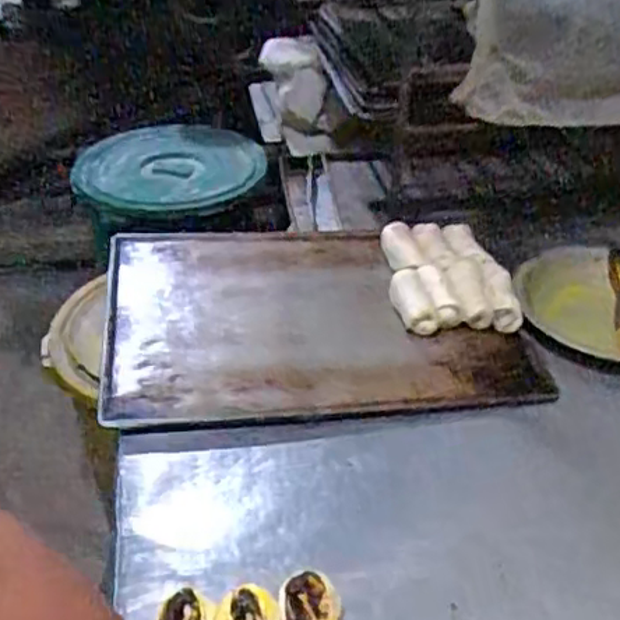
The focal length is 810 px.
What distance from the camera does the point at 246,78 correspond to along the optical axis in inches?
67.37

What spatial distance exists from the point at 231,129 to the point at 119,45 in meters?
0.340

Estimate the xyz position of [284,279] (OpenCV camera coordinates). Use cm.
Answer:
(-3.1, -3.6, 96.4)

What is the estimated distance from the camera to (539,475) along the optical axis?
74.6 centimetres

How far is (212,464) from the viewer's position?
2.395 feet

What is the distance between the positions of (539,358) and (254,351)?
305 mm

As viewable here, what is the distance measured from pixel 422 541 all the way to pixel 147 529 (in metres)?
0.235

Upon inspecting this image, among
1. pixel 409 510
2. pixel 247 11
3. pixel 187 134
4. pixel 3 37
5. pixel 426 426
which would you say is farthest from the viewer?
pixel 3 37

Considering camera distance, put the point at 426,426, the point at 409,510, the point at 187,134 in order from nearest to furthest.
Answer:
the point at 409,510, the point at 426,426, the point at 187,134

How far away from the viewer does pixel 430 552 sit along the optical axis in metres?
0.685

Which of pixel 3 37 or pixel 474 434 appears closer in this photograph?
pixel 474 434

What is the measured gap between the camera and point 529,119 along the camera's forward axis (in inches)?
36.94

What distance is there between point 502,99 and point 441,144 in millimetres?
249

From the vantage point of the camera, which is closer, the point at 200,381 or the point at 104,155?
the point at 200,381

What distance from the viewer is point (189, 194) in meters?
1.968

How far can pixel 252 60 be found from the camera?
1.654 m

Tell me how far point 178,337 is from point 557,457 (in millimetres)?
418

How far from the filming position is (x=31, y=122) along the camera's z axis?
208.9 cm

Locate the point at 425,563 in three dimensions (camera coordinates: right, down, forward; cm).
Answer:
(9.7, 21.4, 67.5)

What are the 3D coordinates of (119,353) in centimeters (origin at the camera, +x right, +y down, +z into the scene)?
(-19.9, 4.6, 84.1)

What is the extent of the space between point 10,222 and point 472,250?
70.33 inches

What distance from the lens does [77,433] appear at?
1.437m

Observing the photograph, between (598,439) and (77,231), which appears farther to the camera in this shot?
(77,231)
